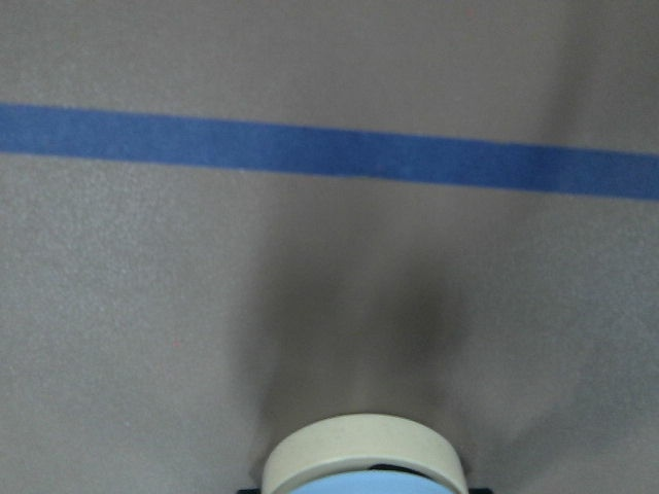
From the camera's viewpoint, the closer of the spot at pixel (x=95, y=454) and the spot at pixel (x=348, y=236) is the spot at pixel (x=348, y=236).
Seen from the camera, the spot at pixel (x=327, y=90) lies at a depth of 9.8 centimetres.
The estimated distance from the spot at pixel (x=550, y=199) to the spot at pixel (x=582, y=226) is 1.2 centimetres.
